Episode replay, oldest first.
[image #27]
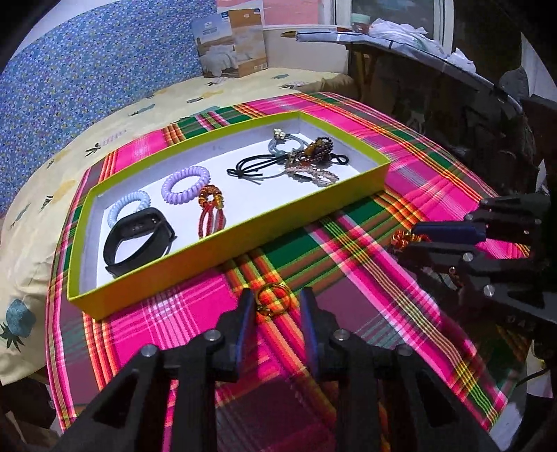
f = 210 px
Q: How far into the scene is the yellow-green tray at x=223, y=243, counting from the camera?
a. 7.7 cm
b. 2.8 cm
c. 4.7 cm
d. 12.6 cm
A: d
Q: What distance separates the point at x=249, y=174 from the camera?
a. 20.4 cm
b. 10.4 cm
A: a
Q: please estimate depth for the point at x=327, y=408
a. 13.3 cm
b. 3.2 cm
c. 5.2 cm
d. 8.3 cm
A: d
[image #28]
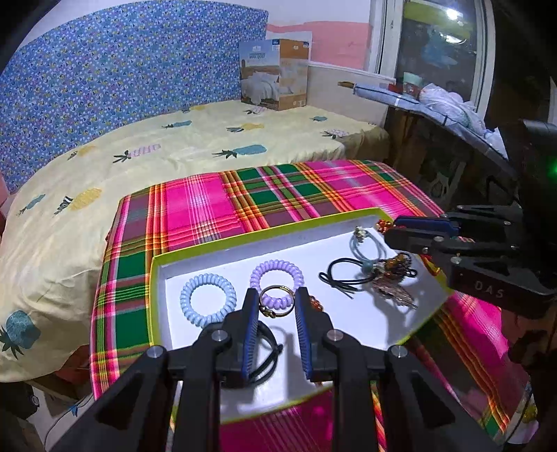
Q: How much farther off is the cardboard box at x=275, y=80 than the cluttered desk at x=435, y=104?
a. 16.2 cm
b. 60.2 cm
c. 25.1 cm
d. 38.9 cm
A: b
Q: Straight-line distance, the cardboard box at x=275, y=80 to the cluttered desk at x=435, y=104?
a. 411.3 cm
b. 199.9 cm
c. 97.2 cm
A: c
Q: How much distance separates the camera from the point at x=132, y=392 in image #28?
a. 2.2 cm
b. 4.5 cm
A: b
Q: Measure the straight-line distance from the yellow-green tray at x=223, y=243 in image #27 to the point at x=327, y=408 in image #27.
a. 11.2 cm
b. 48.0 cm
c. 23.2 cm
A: a
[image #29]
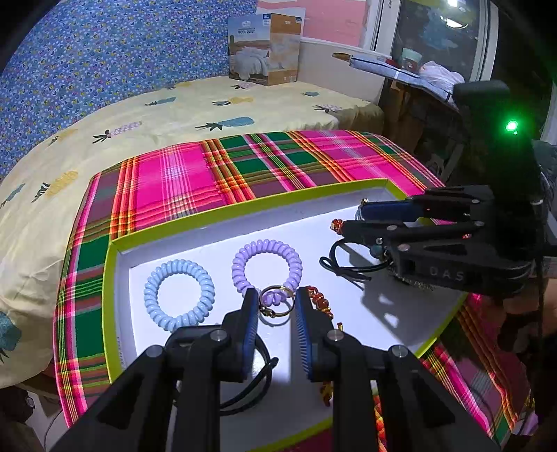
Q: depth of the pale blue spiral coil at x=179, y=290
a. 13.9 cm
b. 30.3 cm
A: a
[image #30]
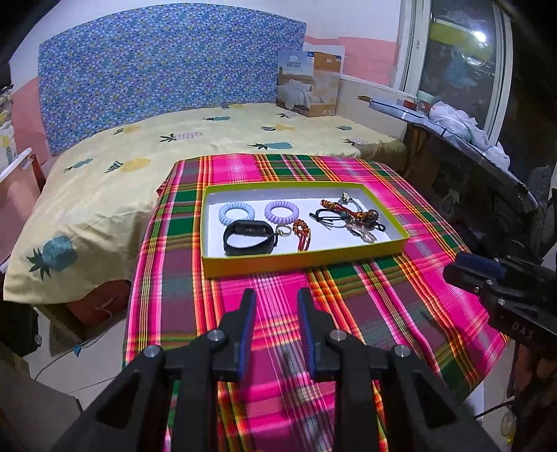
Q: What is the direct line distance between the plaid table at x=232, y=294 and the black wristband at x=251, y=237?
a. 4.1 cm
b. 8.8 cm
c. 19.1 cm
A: b
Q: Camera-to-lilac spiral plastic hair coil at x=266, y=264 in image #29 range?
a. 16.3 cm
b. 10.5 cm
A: a
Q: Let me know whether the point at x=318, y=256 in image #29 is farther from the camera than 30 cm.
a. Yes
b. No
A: b
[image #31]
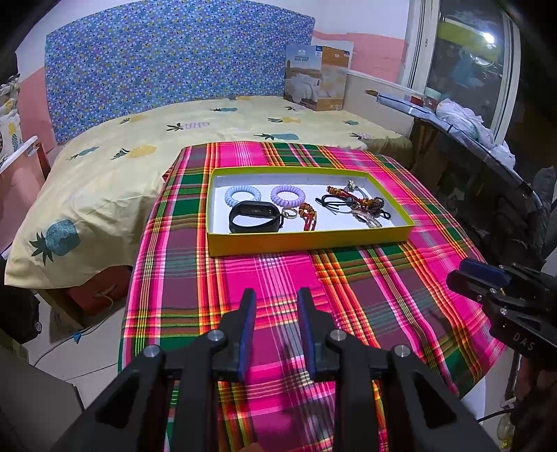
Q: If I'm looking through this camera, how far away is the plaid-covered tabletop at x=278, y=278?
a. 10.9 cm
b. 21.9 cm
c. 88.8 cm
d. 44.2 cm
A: b
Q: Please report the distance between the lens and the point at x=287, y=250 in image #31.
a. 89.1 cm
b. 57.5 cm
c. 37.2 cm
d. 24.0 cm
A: d
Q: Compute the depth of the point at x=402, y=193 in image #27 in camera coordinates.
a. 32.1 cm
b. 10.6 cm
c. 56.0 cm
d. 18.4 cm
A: d
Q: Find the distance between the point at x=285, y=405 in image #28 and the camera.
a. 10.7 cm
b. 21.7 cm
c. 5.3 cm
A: a
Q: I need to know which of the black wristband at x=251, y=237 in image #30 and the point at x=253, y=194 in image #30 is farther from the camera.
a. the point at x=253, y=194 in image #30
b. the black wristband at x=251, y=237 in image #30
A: a
